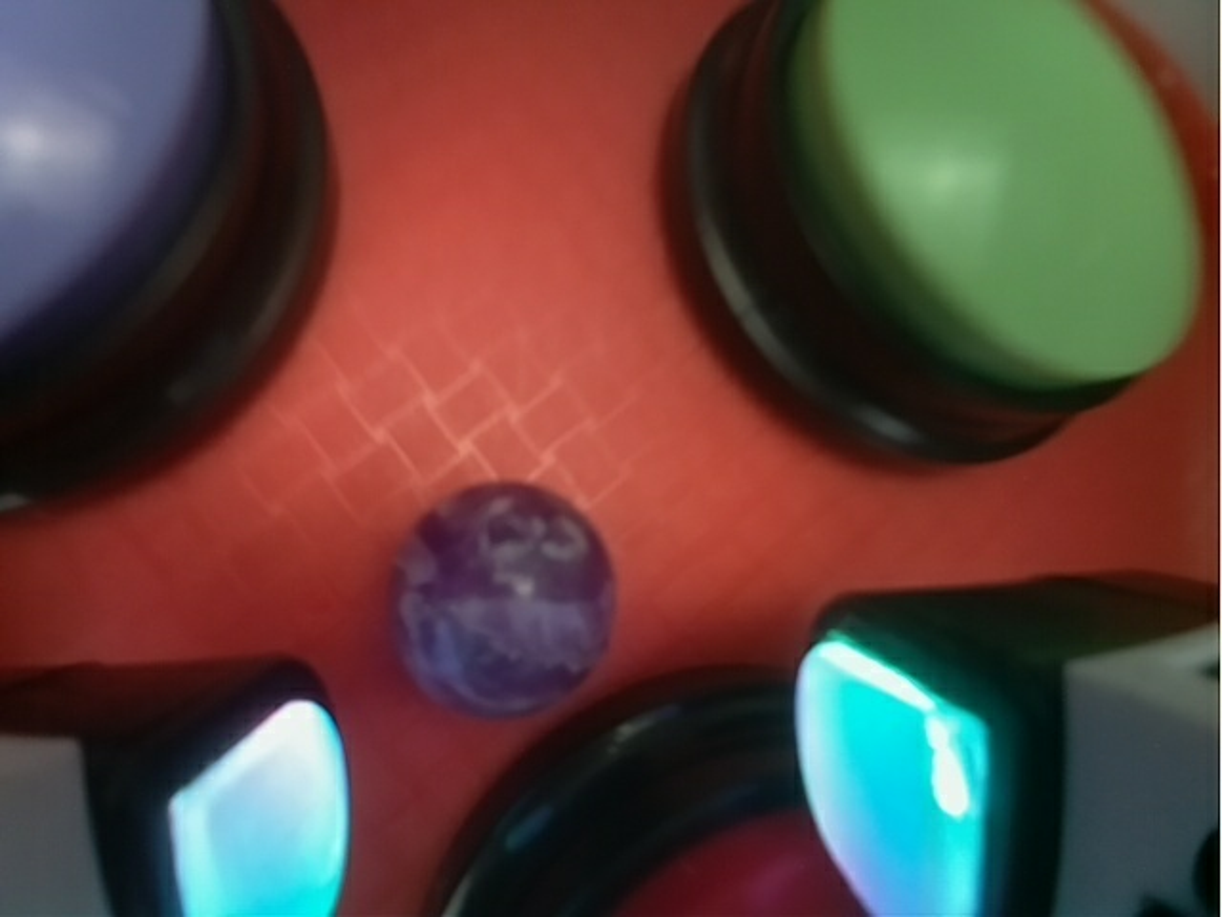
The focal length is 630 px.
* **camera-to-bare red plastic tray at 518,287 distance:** 0.089 metres
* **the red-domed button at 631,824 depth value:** 0.067 metres
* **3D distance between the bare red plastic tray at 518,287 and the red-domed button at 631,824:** 0.069 metres
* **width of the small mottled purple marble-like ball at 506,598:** 0.023 metres
